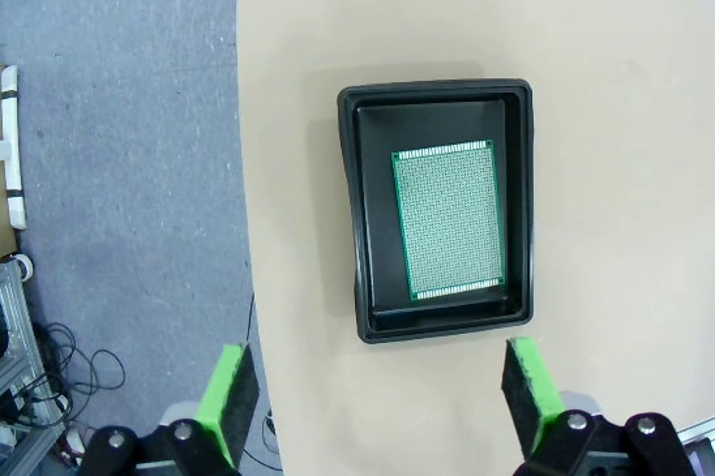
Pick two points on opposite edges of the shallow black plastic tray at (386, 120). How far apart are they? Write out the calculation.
True span ≈ 13.2 cm
Edge pixels: (352, 215), (531, 203)
Span in the image = √((531 - 352)² + (215 - 203)²) = 179 px
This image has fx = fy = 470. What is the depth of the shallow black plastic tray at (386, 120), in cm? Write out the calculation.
Depth = focal length × true span / span in the image = 470 × 13.2 / 179 = 34.7 cm
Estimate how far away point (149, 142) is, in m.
1.154
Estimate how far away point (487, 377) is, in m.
0.394
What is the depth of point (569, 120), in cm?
36.1
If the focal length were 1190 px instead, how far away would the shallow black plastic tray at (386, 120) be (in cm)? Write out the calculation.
Depth = focal length × true span / span in the image = 1190 × 13.2 / 179 = 87.8 cm
